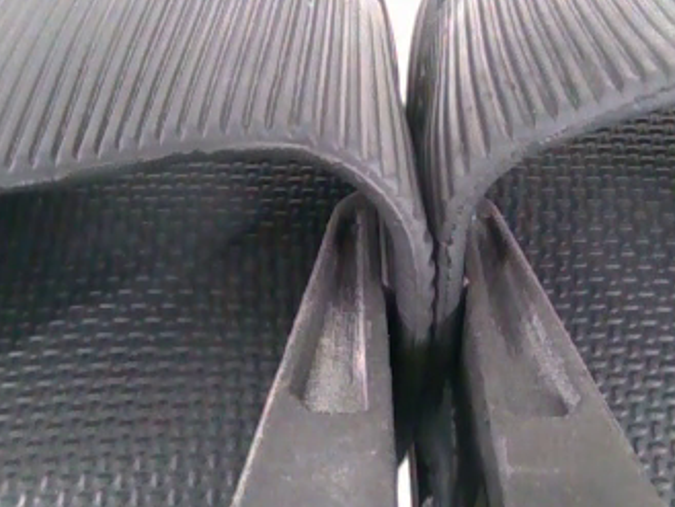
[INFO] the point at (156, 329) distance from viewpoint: 11.4 cm.
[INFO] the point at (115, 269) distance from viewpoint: 11.9 cm.
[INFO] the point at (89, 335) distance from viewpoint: 11.3 cm.
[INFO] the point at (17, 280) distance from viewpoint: 11.6 cm.
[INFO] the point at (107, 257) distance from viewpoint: 12.0 cm.
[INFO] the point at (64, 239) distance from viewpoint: 11.9 cm.
